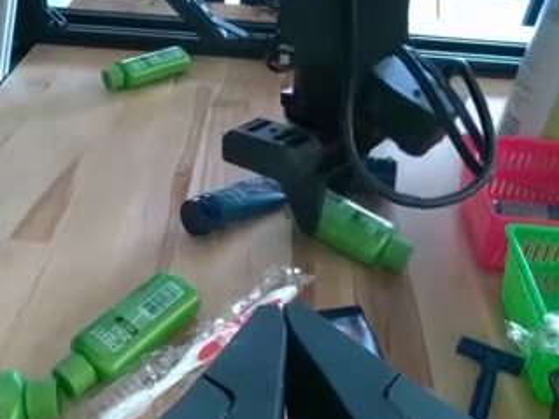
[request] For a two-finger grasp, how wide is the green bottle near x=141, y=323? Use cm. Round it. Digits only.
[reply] 3
